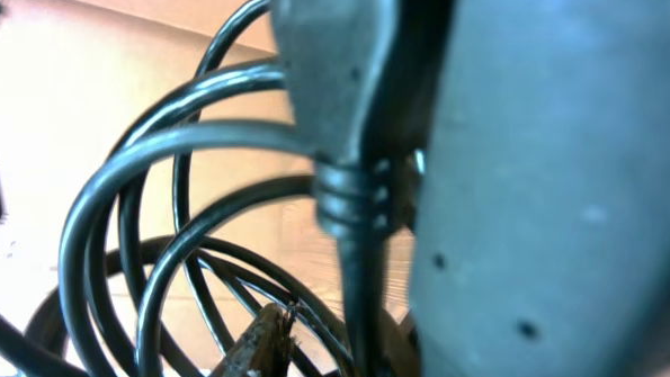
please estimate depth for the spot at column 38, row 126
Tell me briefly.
0.77 meters.
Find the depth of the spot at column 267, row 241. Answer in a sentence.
It's roughly 0.89 meters from the lens.
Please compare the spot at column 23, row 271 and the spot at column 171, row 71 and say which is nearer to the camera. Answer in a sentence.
It looks like the spot at column 23, row 271 is nearer.
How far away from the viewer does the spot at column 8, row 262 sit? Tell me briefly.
Roughly 0.71 meters.
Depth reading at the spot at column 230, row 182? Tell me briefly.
Around 0.88 meters.
